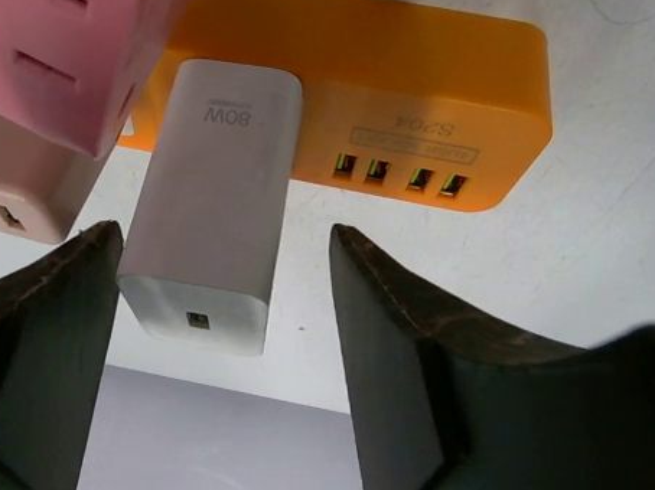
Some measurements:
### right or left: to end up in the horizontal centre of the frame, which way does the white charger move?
right

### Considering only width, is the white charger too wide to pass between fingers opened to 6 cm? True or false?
false

